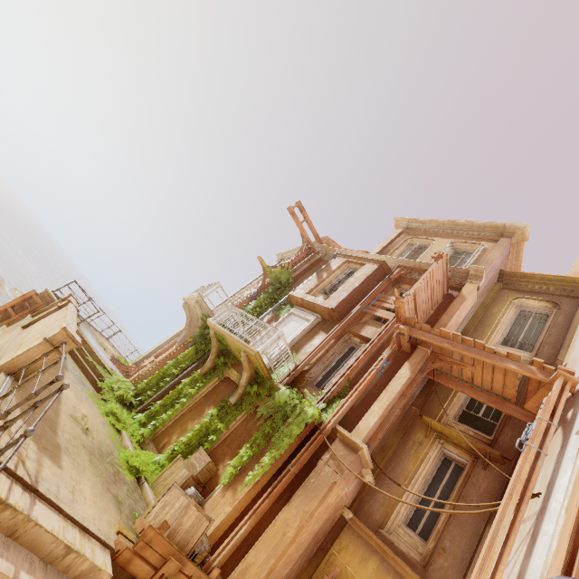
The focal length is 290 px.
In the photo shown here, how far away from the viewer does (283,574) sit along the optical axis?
20.9 ft

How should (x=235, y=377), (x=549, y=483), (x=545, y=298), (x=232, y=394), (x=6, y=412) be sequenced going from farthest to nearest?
(x=545, y=298) > (x=235, y=377) > (x=232, y=394) > (x=549, y=483) > (x=6, y=412)

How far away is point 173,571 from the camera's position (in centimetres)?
498

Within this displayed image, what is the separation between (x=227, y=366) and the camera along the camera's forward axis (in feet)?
37.6

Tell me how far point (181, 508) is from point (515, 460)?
8279 millimetres

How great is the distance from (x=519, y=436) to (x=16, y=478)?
1119cm

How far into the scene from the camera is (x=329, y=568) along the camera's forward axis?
7.15 meters

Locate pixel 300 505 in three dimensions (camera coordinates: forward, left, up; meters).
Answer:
(6.84, -0.27, -5.10)

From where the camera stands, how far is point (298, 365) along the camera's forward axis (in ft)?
34.8

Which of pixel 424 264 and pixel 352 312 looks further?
pixel 424 264

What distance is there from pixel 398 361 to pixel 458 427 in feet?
8.79

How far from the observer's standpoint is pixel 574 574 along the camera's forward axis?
2.80 m

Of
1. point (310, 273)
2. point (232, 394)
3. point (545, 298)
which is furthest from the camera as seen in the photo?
point (310, 273)

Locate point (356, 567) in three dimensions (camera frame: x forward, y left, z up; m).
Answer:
(6.98, -1.63, -6.71)

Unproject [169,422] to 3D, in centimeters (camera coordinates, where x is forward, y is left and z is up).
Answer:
(1049, 434, -484)

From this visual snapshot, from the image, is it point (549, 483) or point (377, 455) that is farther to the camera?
point (377, 455)

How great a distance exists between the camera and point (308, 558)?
23.7 ft

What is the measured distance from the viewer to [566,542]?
3014 millimetres

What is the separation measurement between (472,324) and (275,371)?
8.31m

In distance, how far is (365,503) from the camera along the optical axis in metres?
8.23

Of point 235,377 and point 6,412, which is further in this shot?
point 235,377

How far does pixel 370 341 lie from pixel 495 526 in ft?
19.4

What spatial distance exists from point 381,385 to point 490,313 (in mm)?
6806
